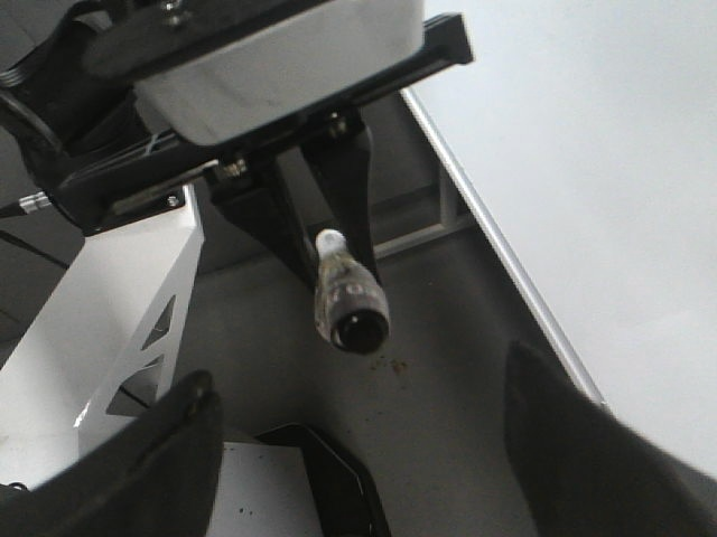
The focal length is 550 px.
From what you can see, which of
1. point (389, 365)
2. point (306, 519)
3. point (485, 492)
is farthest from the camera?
point (389, 365)

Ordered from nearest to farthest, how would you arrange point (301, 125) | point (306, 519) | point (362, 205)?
point (301, 125)
point (362, 205)
point (306, 519)

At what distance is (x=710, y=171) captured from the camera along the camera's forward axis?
0.36m

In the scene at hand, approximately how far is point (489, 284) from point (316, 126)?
3.668 feet

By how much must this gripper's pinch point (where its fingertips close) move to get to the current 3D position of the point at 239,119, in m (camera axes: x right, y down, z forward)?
(-0.029, -0.063, 0.010)

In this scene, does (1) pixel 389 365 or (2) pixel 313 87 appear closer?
(2) pixel 313 87

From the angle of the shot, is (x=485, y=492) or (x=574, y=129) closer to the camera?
(x=574, y=129)

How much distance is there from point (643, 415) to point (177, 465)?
0.41 m

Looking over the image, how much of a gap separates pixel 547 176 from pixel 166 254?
0.35 meters

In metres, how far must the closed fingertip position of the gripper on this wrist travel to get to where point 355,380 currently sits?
1.09

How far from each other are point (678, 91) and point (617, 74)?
53mm

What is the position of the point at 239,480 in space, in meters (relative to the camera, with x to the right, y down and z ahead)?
(-0.139, 0.271, 0.669)

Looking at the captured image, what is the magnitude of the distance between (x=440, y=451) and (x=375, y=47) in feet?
3.46

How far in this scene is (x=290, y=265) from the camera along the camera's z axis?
22.0 centimetres

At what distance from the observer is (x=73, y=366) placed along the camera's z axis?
1.592 ft

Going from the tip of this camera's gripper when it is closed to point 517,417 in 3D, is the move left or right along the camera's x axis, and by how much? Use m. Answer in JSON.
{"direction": "right", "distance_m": 0.028}

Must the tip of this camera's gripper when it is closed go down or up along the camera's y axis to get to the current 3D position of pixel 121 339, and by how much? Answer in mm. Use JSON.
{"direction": "down", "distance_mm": 42}

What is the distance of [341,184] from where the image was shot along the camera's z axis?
20.3 cm

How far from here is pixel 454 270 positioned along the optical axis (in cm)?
128.9

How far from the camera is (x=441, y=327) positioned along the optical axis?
1.22 m

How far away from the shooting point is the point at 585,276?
451 millimetres

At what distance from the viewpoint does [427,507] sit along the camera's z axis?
101.7cm

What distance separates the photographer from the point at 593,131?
444 millimetres

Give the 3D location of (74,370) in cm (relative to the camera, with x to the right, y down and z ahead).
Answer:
(-24.4, 10.0, 48.5)

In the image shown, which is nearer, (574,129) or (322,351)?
(574,129)

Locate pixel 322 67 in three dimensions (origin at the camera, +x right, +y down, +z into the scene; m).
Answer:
(-0.007, -0.042, 0.123)

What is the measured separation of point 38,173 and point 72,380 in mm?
182
